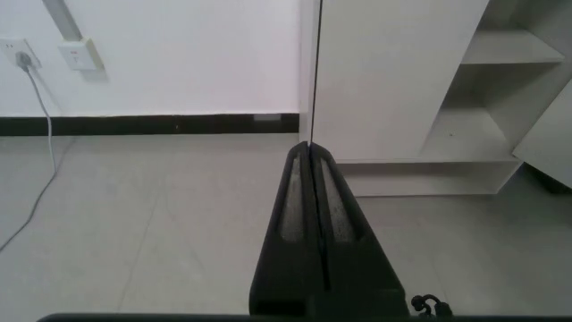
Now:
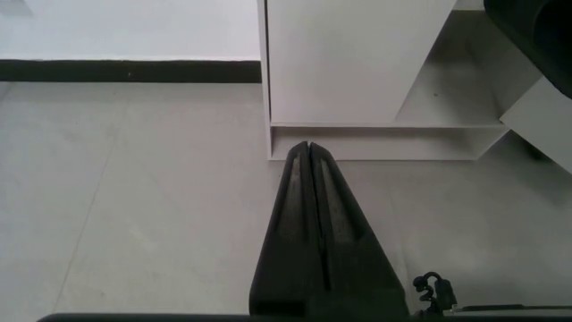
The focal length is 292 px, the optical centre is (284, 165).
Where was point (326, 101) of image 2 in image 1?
[360, 139]
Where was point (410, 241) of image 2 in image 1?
[446, 269]
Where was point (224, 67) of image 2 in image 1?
[261, 119]
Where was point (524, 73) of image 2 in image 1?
[527, 113]
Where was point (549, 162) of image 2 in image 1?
[567, 195]
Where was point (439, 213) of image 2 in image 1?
[469, 242]
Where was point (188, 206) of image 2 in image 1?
[233, 239]
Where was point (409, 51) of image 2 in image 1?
[430, 95]
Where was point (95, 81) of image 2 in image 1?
[146, 133]
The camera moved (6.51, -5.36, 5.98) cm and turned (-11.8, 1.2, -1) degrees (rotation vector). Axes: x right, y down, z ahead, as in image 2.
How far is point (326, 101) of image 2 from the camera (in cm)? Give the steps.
In image 1: (360, 139)
Lens distortion: small
Without the rotation = (360, 139) rotated by (11.8, -1.2, 1) degrees = (357, 78)
Shift in x = 357 - 326 = 31 px
Pixels from centre = 357 - 284 = 73 px
Depth = (focal length × move right - pixels from centre × move ahead) / shift = (292 × 6.51 - 73 × 5.98) / 31 = (1900.92 - 436.54) / 31 = 1464.38 / 31 = 47.2 cm
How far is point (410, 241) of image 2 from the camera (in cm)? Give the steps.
In image 1: (446, 269)
Lens distortion: small
Without the rotation = (446, 269) rotated by (11.8, -1.2, 1) degrees = (429, 207)
Shift in y = 207 - 241 = -34 px
Pixels from centre = 207 - 165 = 42 px
Depth = (focal length × move down - pixels from centre × move ahead) / shift = (292 × (-5.36) - 42 × 5.98) / (-34) = (-1565.12 - 251.16) / (-34) = -1816.28 / (-34) = 53.4 cm
